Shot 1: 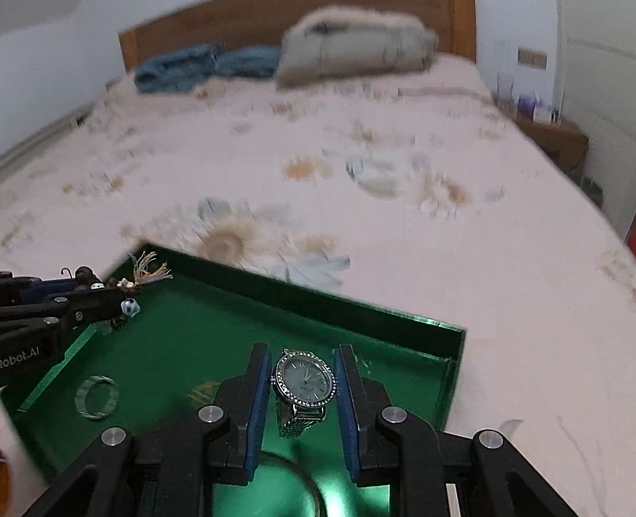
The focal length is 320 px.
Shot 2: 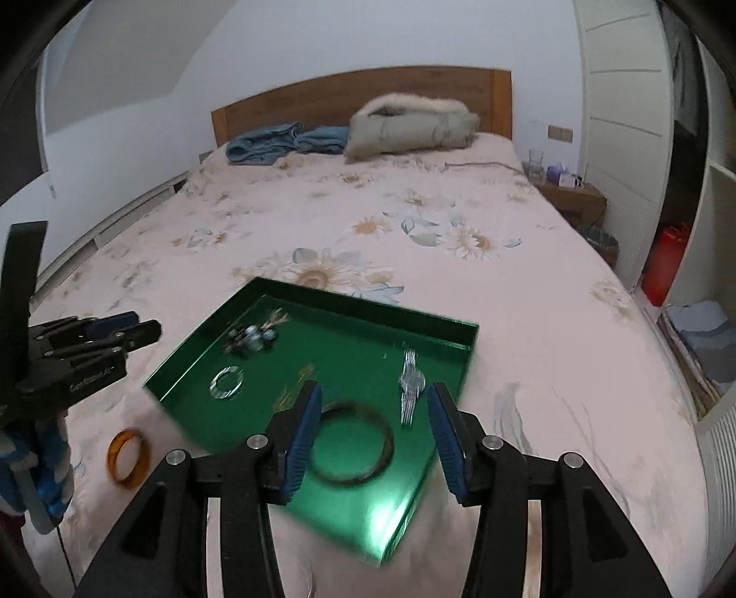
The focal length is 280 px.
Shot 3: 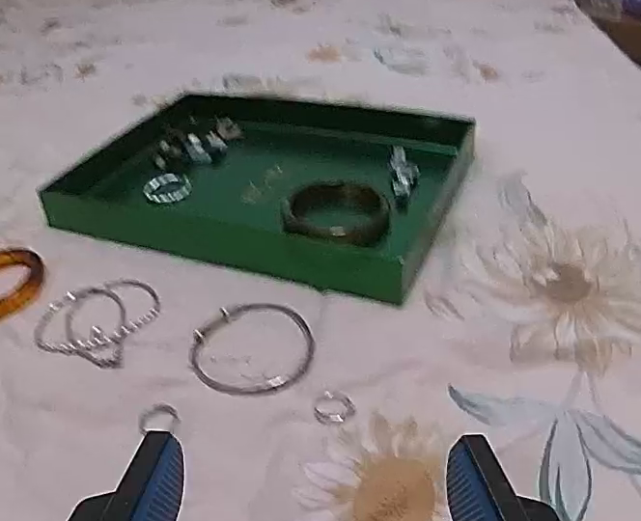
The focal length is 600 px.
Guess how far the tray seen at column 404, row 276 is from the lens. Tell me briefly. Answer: It's 34.3 centimetres away.
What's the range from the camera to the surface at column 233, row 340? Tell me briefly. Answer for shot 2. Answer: It's roughly 31.1 centimetres from the lens.
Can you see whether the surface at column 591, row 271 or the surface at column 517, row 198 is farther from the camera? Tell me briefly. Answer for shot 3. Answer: It's the surface at column 517, row 198.
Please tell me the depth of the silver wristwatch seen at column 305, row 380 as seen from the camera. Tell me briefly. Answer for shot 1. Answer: I'd say 11.9 centimetres.
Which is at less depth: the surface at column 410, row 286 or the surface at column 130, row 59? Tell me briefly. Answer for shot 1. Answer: The surface at column 410, row 286, I think.
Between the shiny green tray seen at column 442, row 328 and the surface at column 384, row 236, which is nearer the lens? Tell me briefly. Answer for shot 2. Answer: The shiny green tray seen at column 442, row 328 is closer.
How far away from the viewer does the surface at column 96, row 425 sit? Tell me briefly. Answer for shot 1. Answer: 17.0 centimetres.
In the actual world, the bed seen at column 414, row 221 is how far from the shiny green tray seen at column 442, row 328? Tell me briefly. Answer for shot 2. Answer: Roughly 32.2 centimetres.
